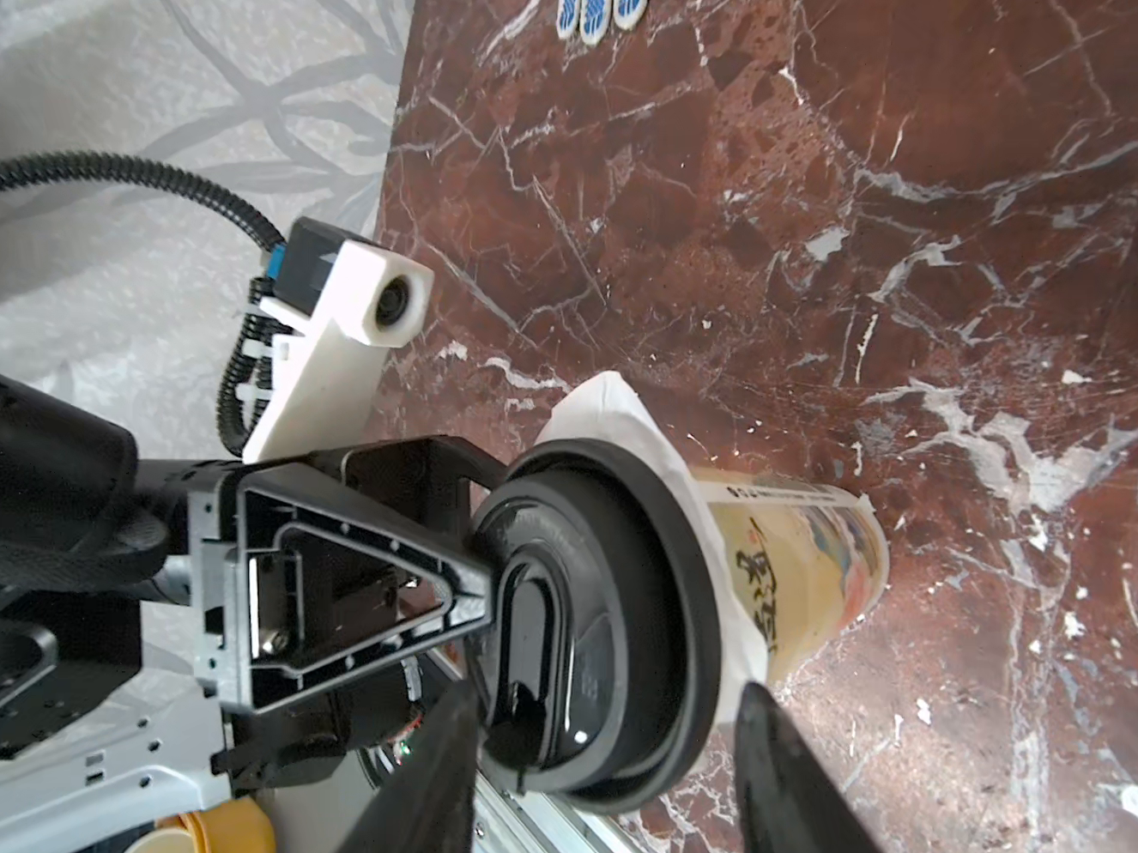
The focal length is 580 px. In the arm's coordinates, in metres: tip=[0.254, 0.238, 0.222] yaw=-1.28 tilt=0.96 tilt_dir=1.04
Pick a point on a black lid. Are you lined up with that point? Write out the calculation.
Black lid: pixel (597, 622)
Spot straight below the gripper: (760, 646)
Offset right in the picture ≈ -0.028 m
Offset up in the picture ≈ 0.003 m
Picture right, in the arm's axes = (cos(yaw), sin(yaw)) = (cos(-1.28), sin(-1.28)) = (0.287, -0.958)
Picture up, in the arm's axes = (-sin(yaw), cos(yaw)) = (0.958, 0.287)
Move = offset right × picture right + offset up × picture up = -0.028 × (0.287, -0.958) + 0.003 × (0.958, 0.287) = (-0.005, 0.028) m
Target = tip + move = (0.254, 0.238) + (-0.005, 0.028) = (0.249, 0.266) m
Distance to move = √((-0.005)² + 0.028²) = 0.028 m
Lined up (within 0.02 m)? 0.028 ≥ 0.02, so no
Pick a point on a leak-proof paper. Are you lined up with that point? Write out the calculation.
Leak-proof paper: pixel (597, 398)
Spot straight below the gripper: (760, 646)
Offset right in the picture ≈ -0.049 m
Offset up in the picture ≈ 0.056 m
Picture right, in the arm's axes = (cos(yaw), sin(yaw)) = (cos(-1.28), sin(-1.28)) = (0.287, -0.958)
Picture up, in the arm's axes = (-sin(yaw), cos(yaw)) = (0.958, 0.287)
Move = offset right × picture right + offset up × picture up = -0.049 × (0.287, -0.958) + 0.056 × (0.958, 0.287) = (0.040, 0.063) m
Target = tip + move = (0.254, 0.238) + (0.040, 0.063) = (0.294, 0.301) m
Distance to move = √(0.040² + 0.063²) = 0.075 m
Lined up (within 0.02 m)? 0.075 ≥ 0.02, so no
